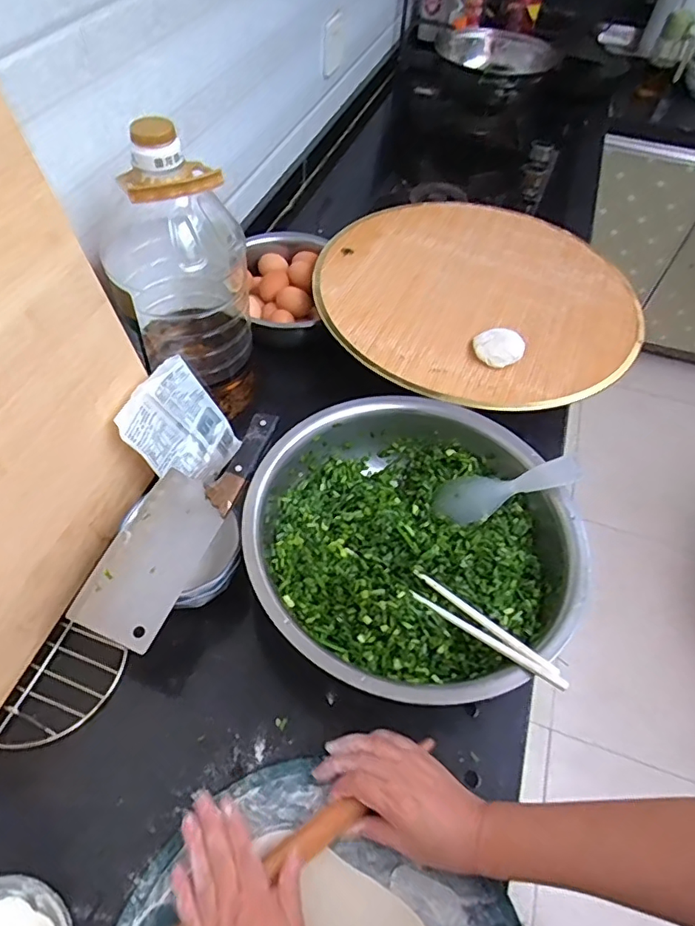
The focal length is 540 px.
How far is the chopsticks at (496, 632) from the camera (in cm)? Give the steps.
Edge pixels: (417, 576), (560, 674)
Actual size parallel to the image plane ≈ 16.2 cm
Size in the image = √((560 − 417)² + (674 − 576)²) = 173 px
Depth = focal length × actual size / size in the image = 540 × 16.2 / 173 = 50.6 cm
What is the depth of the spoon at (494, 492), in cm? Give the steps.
Edge pixels: (432, 507), (579, 475)
Actual size parallel to the image plane ≈ 17.2 cm
Size in the image = √((579 − 432)² + (507 − 475)²) = 150 px
Depth = focal length × actual size / size in the image = 540 × 17.2 / 150 = 61.9 cm
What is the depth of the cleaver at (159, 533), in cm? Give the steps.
Edge pixels: (257, 412), (111, 642)
Actual size parallel to the image plane ≈ 28.5 cm
Size in the image = √((257 − 111)² + (642 − 412)²) = 272 px
Depth = focal length × actual size / size in the image = 540 × 28.5 / 272 = 56.6 cm
